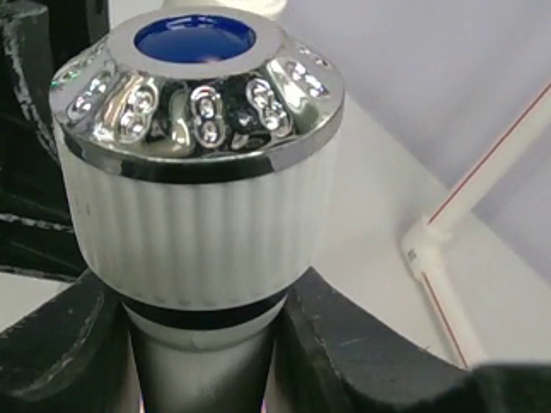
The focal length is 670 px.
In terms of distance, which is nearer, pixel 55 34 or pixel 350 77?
pixel 55 34

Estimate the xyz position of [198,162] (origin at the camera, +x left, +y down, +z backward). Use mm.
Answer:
(9, -5, -76)

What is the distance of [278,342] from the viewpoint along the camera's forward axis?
0.309 feet

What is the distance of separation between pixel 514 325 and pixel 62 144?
0.646 meters

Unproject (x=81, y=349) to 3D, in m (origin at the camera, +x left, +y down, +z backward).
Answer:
(0.024, 0.017, -0.081)

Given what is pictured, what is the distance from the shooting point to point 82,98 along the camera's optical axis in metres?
0.083

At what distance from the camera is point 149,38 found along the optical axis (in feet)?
0.307

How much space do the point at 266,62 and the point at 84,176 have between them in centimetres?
2.8

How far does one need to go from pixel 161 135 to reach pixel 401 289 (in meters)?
0.576

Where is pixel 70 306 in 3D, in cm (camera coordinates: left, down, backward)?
(3.0, 1.4, -9.5)

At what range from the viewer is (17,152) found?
0.234 metres

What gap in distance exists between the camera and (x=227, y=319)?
96 mm

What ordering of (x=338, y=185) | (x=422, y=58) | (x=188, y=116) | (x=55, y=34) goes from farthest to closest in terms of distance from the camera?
(x=422, y=58) > (x=338, y=185) > (x=55, y=34) > (x=188, y=116)

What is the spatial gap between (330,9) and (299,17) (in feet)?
0.169

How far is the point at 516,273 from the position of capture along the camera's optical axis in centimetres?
72.9

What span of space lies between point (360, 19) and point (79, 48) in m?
0.626

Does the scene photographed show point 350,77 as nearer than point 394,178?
No

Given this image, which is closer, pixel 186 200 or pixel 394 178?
pixel 186 200

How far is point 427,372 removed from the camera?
73mm

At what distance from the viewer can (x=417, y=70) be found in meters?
0.798

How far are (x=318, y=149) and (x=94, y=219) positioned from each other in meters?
0.030

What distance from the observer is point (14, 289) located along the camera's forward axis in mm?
452

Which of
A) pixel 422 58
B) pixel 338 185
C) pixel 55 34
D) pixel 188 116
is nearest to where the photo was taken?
pixel 188 116
